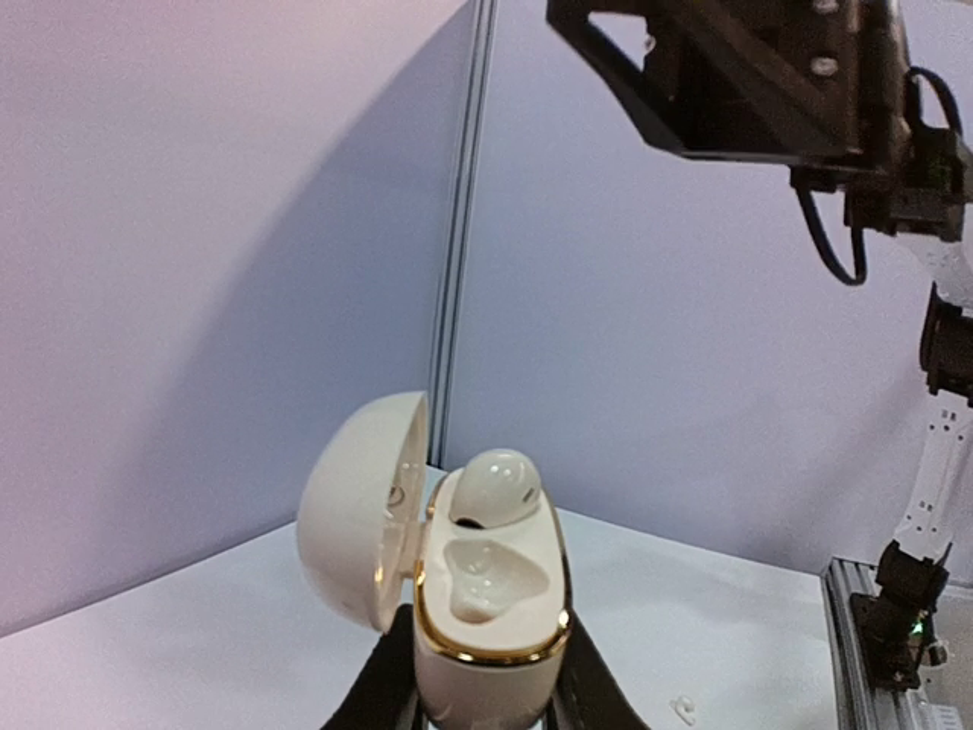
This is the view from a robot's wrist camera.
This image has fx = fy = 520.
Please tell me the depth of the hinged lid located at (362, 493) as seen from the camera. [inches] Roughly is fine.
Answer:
about 3 inches
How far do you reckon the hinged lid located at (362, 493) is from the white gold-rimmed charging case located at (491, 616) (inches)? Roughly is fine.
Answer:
about 1 inch
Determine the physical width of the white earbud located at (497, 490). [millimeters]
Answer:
about 14 millimeters
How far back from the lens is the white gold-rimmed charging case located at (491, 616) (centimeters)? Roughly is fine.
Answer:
about 6 centimeters
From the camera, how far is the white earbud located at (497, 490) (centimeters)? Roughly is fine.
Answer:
about 8 centimeters
